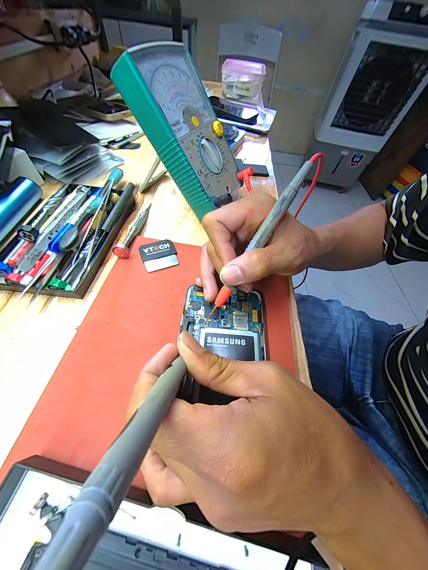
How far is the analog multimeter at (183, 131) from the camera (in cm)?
24.0
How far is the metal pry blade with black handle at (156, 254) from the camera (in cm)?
22.9
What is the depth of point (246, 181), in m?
0.28
